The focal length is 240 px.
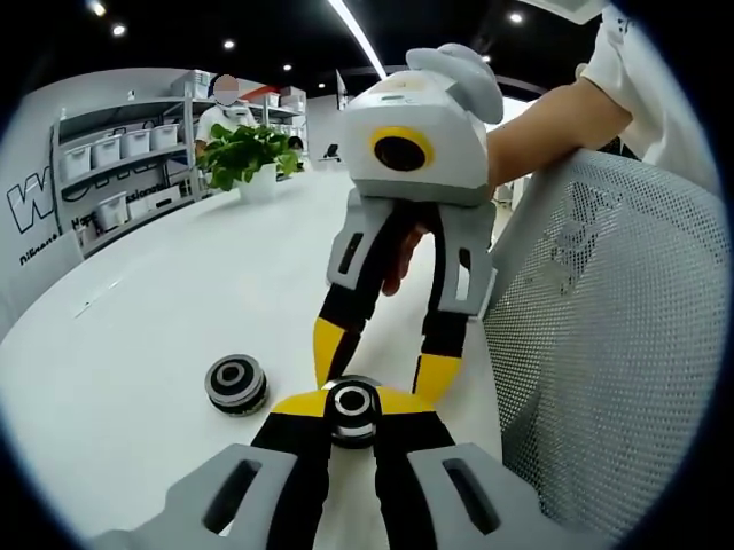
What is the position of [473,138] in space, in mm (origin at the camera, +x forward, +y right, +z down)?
(79, 45, -58)

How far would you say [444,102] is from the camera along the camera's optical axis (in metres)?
0.07

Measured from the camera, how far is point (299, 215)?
52.9 centimetres

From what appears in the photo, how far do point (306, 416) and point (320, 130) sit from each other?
6.13 metres

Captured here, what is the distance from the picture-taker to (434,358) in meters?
0.12

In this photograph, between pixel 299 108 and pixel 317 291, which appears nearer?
pixel 317 291

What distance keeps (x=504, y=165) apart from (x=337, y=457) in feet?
0.87

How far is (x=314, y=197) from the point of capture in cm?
72.3

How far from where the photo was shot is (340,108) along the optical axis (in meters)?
1.58

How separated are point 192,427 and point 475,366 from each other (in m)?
0.20

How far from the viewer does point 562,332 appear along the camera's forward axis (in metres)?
0.14

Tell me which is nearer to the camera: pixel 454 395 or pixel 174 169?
pixel 454 395

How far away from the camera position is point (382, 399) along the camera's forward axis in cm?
9.5

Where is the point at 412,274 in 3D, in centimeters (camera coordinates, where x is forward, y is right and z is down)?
(27.8, 5.7, -0.7)

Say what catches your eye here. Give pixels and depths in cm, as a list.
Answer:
- person (224, 109): 113.8 cm
- wheel (353, 408): 11.6 cm

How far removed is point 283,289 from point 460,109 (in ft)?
0.77

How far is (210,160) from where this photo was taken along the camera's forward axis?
1.952 ft

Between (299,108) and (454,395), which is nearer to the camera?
(454,395)
